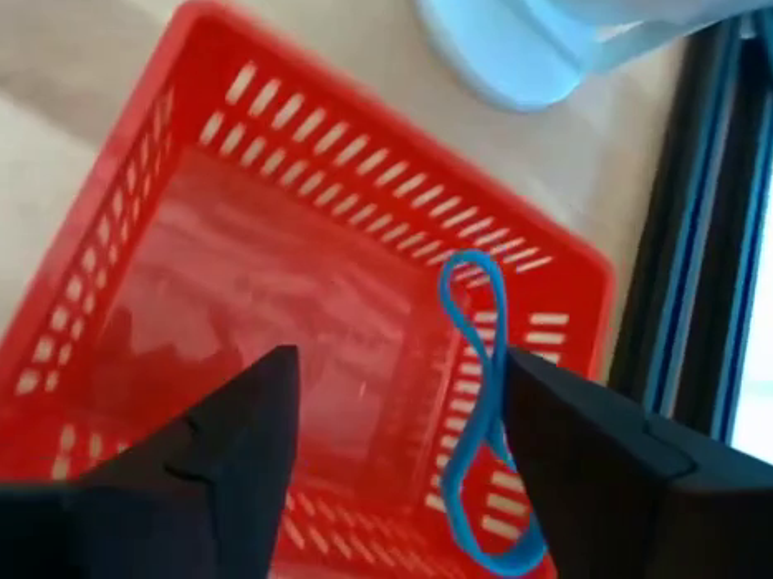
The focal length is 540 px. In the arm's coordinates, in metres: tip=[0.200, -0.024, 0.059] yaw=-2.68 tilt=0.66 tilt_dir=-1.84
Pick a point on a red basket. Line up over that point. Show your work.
Red basket: pixel (184, 199)
Going straight down, the gripper lands at: (279, 359)
Error right in the picture ≈ -0.032 m
Error up in the picture ≈ 0.050 m
Picture right, in the arm's axes = (cos(yaw), sin(yaw)) = (cos(-2.68), sin(-2.68)) = (-0.895, -0.445)
Picture up, in the arm's axes = (-sin(yaw), cos(yaw)) = (0.445, -0.895)
Move = error right × picture right + error up × picture up = -0.032 × (-0.895, -0.445) + 0.050 × (0.445, -0.895) = (0.051, -0.031) m
New position = tip + move = (0.200, -0.024) + (0.051, -0.031) = (0.251, -0.055) m
Distance to move = √(0.051² + (-0.031)²) = 0.060 m
Already lined up (within 0.02 m)? 0.060 ≥ 0.02, so no
